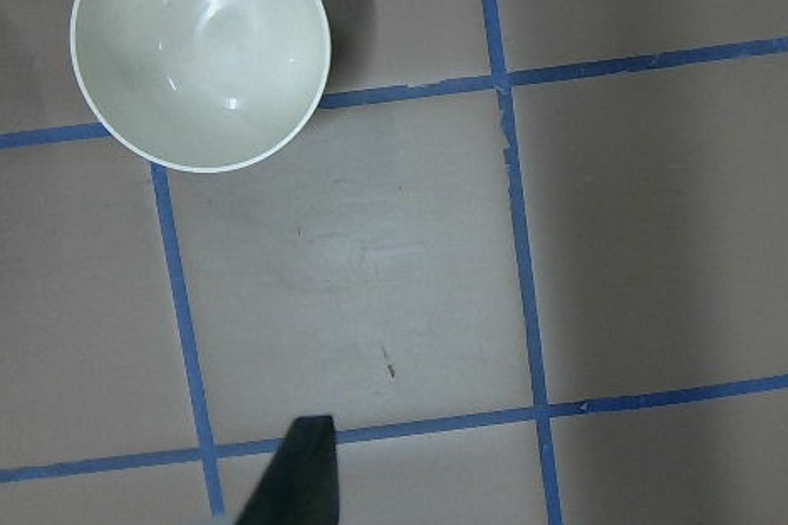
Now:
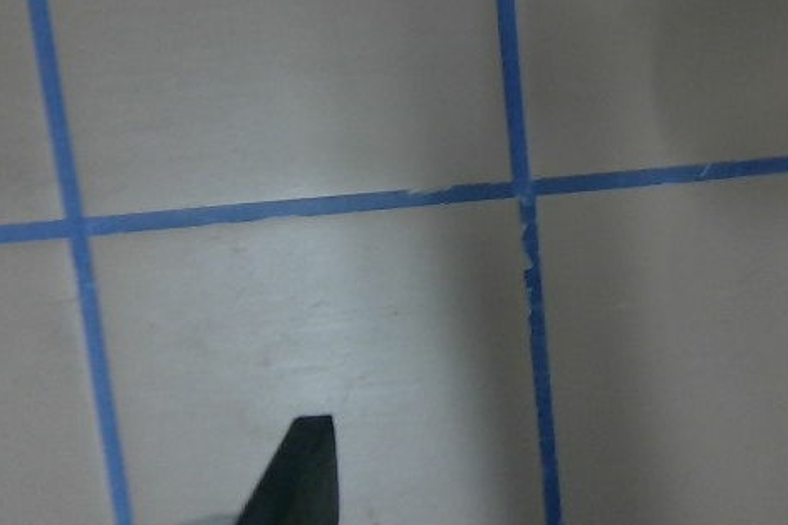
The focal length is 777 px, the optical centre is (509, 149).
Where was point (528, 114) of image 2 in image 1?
[502, 19]
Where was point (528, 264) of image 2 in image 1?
[507, 144]
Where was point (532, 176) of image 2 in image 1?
[507, 70]
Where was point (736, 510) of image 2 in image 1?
[695, 353]
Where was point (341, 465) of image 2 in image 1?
[362, 313]
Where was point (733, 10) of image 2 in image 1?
out of view
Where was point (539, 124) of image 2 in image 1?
[510, 27]
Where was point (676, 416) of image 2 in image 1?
[638, 272]
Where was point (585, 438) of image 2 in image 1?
[562, 290]
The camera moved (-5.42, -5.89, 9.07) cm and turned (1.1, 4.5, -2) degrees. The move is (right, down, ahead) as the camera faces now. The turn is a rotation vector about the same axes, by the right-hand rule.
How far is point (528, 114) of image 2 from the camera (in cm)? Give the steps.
Same point in image 1: (502, 19)
Lens distortion: small
With the camera's turn undone = (502, 19) rotated by (-1.1, -4.5, 2) degrees = (445, 33)
Disparity in x = 445 − 528 = -83 px
Pixels from centre = 445 − 509 = -64 px
Depth = (focal length × move right − pixels from centre × move ahead) ÷ disparity = (777 × (-5.42) − (-64) × 9.07) ÷ (-83) = (-4211.34 − (-580.48)) ÷ (-83) = -3630.86 ÷ (-83) = 43.7 cm
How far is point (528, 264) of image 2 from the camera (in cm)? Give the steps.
Same point in image 1: (507, 144)
Lens distortion: small
With the camera's turn undone = (507, 144) rotated by (-1.1, -4.5, 2) degrees = (446, 158)
Disparity in y = 158 − 264 = -106 px
Pixels from centre = 158 − 149 = 9 px
Depth = (focal length × move down − pixels from centre × move ahead) ÷ disparity = (777 × (-5.89) − 9 × 9.07) ÷ (-106) = (-4576.53 − 81.63) ÷ (-106) = -4658.16 ÷ (-106) = 43.9 cm
